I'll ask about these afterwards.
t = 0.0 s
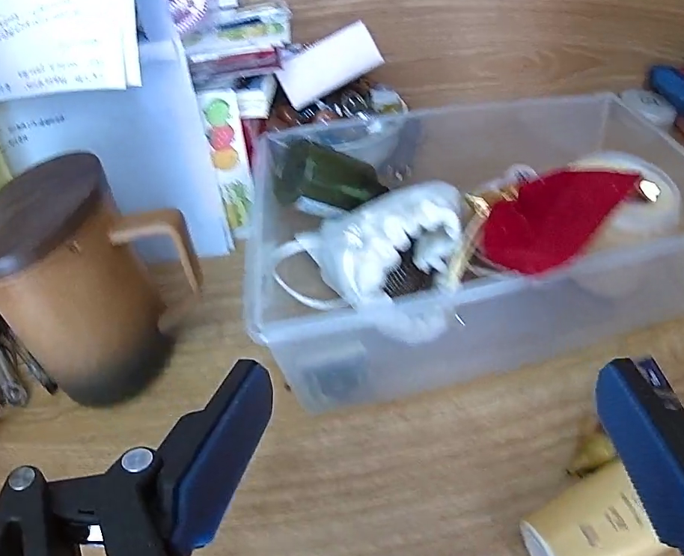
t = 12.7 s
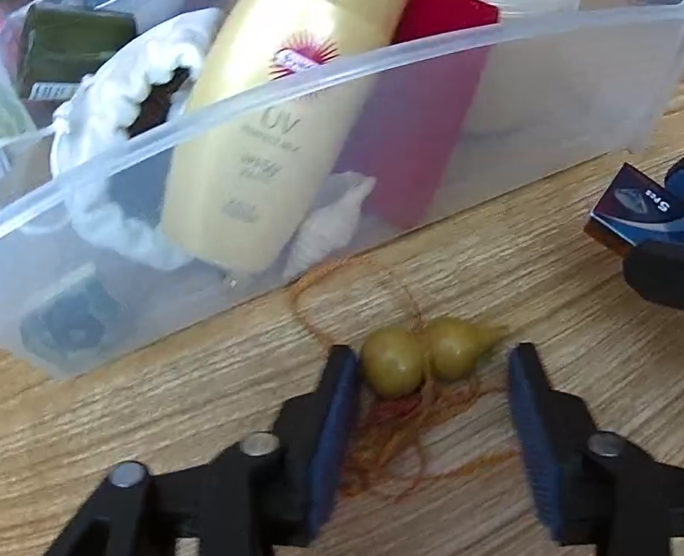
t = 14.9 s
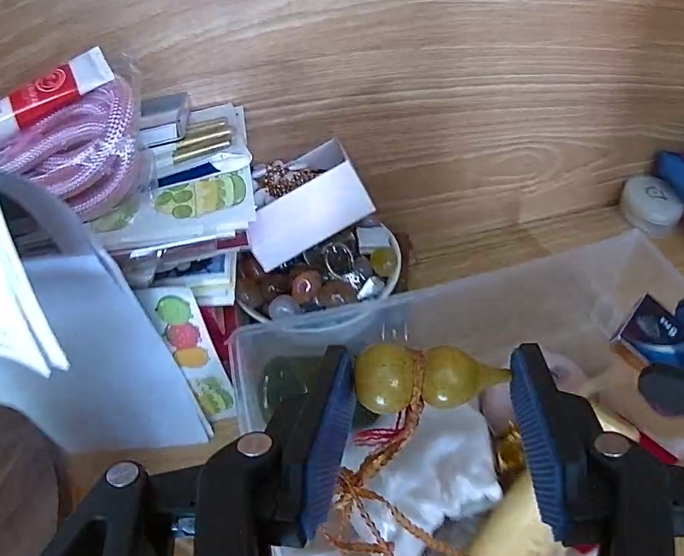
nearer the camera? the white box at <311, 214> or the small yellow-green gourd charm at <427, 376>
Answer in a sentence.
Of the white box at <311, 214> and the small yellow-green gourd charm at <427, 376>, the shallower in depth is the small yellow-green gourd charm.
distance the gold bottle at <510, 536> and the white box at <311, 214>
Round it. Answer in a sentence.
A string stretched from the gold bottle at <510, 536> to the white box at <311, 214> would measure 18 cm.
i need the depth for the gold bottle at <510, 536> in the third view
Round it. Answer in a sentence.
Looking through the camera, the gold bottle at <510, 536> in the third view is about 16 cm away.
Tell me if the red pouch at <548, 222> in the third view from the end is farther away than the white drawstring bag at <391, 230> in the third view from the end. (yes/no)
No
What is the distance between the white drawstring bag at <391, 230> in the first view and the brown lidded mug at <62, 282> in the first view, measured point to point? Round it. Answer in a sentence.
As the crow flies, the white drawstring bag at <391, 230> in the first view to the brown lidded mug at <62, 282> in the first view is 15 cm.
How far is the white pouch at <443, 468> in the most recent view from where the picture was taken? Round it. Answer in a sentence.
The white pouch at <443, 468> in the most recent view sits 18 cm from the camera.
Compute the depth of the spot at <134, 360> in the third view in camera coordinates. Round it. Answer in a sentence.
The spot at <134, 360> in the third view lies at roughly 21 cm from the camera.
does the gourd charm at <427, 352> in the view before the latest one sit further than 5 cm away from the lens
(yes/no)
Yes
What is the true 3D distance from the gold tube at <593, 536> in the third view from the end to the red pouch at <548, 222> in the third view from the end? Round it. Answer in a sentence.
The gold tube at <593, 536> in the third view from the end and the red pouch at <548, 222> in the third view from the end are 13 cm apart.
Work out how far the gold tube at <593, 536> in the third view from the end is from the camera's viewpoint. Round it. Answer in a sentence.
The gold tube at <593, 536> in the third view from the end lies at roughly 13 cm from the camera.
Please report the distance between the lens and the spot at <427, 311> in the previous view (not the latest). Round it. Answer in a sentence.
The spot at <427, 311> in the previous view (not the latest) is at a depth of 14 cm.
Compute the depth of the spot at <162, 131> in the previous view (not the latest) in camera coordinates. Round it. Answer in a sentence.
The spot at <162, 131> in the previous view (not the latest) lies at roughly 8 cm from the camera.
